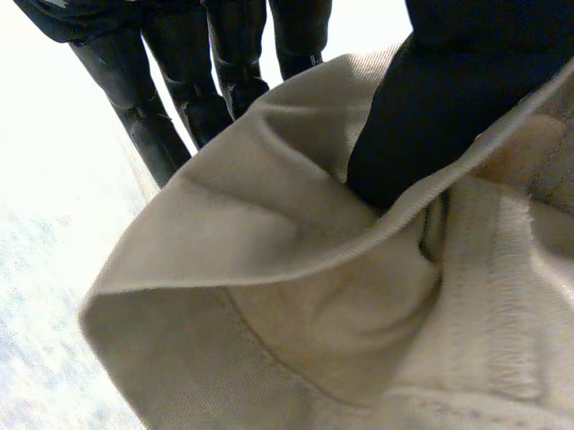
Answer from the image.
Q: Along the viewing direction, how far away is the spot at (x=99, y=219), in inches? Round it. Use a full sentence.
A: The camera's distance to the spot at (x=99, y=219) comes out to 23 inches.
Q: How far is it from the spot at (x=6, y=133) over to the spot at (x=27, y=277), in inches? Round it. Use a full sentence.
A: As the crow flies, the spot at (x=6, y=133) to the spot at (x=27, y=277) is 9 inches.
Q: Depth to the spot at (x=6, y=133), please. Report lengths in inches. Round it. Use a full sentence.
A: The spot at (x=6, y=133) is at a depth of 21 inches.
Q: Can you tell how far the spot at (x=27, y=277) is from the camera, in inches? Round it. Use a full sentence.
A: The image puts the spot at (x=27, y=277) at a depth of 21 inches.
